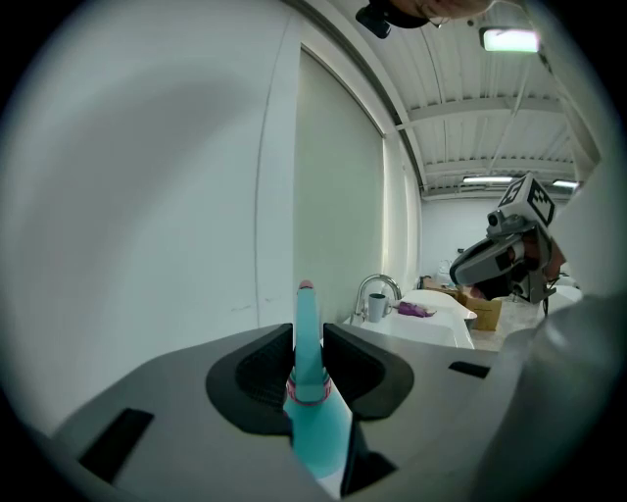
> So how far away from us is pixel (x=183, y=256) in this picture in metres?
0.17 m
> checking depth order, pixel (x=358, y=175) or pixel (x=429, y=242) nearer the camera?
Pixel (x=358, y=175)
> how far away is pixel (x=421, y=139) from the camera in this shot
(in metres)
1.90 m
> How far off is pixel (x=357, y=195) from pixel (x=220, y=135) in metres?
0.90 m
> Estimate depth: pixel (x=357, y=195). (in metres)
0.95 m
